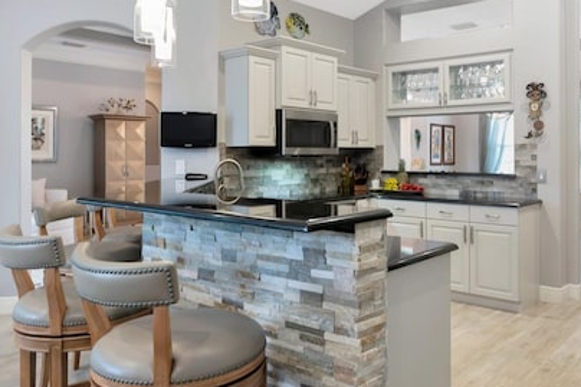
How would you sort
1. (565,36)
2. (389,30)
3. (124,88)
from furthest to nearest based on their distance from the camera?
1. (124,88)
2. (389,30)
3. (565,36)

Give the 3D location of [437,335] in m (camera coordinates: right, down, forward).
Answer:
(0.63, 0.61, 2.18)

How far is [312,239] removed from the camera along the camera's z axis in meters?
1.84

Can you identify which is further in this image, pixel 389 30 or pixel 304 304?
pixel 389 30

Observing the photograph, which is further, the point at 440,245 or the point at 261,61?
the point at 261,61

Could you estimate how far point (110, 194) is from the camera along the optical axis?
28.0 ft

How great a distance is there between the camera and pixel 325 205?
2.00m

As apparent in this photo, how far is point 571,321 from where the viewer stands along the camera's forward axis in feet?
13.1

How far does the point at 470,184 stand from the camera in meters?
5.19

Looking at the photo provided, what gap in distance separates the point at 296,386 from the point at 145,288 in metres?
0.78

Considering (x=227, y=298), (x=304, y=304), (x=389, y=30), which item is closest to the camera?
(x=304, y=304)

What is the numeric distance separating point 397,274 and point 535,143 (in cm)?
324

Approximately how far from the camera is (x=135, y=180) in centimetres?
869

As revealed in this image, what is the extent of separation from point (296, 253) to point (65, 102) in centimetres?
738

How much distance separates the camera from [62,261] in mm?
2040

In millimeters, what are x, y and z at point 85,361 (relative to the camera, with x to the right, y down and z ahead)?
(-1340, 1107, 3646)

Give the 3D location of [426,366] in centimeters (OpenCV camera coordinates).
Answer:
(56, 71, 212)

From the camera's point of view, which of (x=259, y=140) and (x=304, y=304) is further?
(x=259, y=140)

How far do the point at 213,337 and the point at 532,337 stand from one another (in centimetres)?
290

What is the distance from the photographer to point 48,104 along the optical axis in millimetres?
8042

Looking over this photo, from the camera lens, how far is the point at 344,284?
1747 mm

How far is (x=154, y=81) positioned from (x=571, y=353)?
25.1 feet

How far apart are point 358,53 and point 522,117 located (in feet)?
6.94
